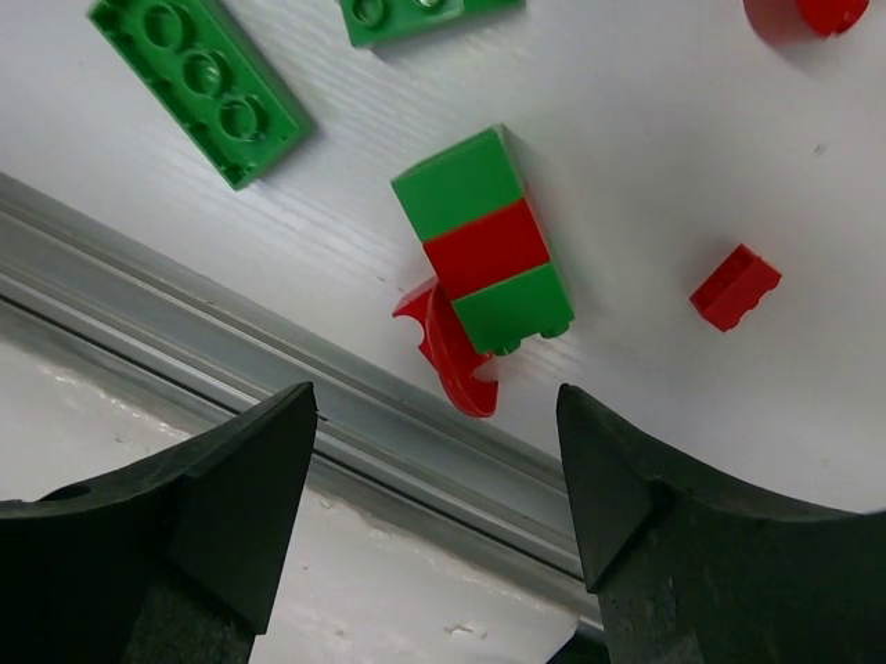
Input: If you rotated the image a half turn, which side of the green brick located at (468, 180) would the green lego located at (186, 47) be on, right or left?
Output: right
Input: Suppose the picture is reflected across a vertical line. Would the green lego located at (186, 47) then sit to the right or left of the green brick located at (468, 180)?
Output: right
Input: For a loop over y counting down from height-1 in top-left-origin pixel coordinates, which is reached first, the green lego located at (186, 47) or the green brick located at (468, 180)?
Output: the green brick
